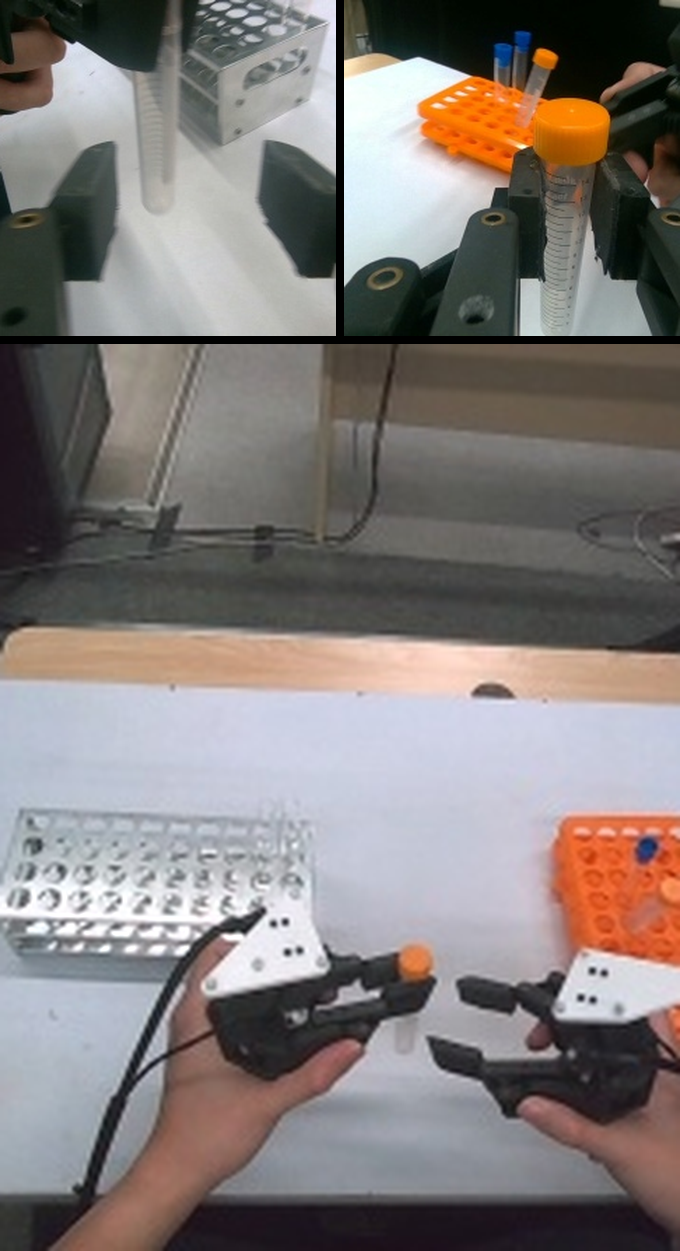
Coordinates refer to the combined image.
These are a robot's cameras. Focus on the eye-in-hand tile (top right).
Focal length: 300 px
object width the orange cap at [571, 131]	2 cm
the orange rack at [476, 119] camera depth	33 cm
